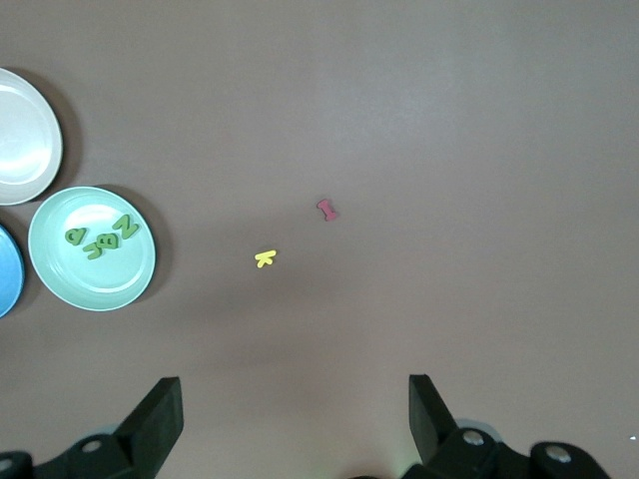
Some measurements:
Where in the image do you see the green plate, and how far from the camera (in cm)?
(x=60, y=284), 62.3 cm
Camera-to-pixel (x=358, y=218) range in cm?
Its depth is about 60.1 cm.
